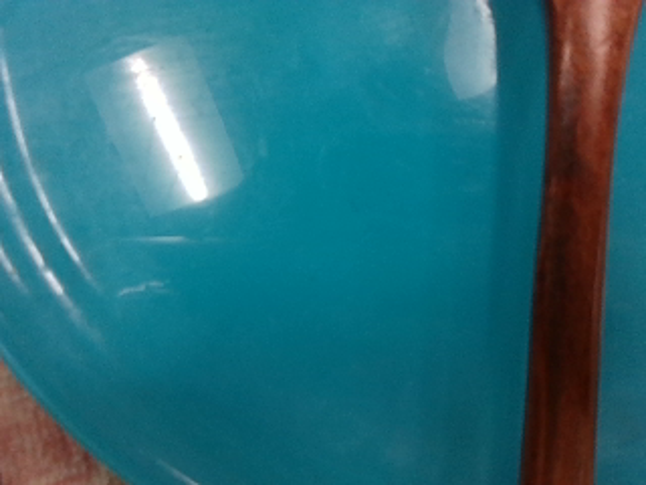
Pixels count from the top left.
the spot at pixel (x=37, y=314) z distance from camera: 9.0cm
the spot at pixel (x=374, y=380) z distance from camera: 9.2cm
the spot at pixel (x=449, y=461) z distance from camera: 9.2cm
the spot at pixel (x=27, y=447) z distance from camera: 9.4cm
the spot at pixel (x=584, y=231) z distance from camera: 7.6cm
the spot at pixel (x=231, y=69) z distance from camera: 9.0cm
